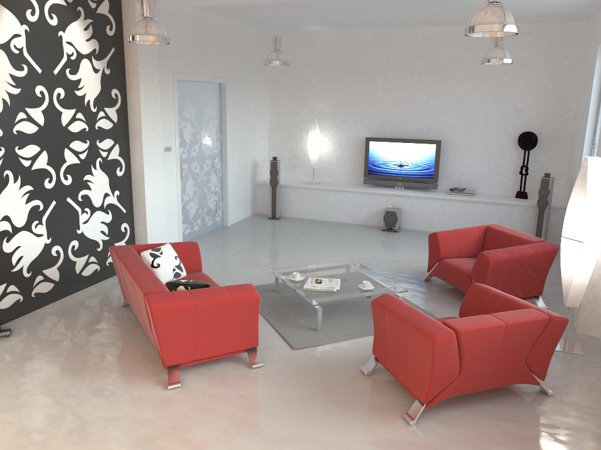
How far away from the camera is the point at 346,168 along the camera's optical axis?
10.1 metres

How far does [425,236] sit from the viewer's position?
8.84 metres

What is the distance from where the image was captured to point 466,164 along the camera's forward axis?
367 inches

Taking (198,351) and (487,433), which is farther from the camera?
(198,351)

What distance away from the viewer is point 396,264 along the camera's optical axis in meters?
7.28

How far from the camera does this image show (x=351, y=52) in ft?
31.6

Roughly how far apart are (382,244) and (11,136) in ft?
17.6

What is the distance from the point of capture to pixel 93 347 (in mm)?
4708

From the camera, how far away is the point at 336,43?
9.69 m

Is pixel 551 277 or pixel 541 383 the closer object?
pixel 541 383

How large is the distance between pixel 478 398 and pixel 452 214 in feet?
17.6

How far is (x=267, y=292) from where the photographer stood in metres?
6.09

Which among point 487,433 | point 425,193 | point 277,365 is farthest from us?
point 425,193

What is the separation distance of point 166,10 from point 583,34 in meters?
6.41

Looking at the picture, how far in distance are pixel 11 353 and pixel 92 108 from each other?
284 cm

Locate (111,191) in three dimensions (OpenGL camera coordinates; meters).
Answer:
(-2.32, 0.41, -6.40)

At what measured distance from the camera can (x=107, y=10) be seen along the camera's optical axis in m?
6.02

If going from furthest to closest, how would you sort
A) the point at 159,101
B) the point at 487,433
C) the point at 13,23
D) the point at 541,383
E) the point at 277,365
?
the point at 159,101 → the point at 13,23 → the point at 277,365 → the point at 541,383 → the point at 487,433

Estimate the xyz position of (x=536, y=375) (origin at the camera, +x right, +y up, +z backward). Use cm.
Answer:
(180, -115, -397)

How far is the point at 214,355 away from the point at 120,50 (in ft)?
13.3

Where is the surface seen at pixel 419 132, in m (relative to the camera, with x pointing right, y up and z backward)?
(2.18, 1.69, -9.48)

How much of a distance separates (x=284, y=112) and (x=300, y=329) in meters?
6.14

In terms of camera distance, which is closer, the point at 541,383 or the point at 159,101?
the point at 541,383
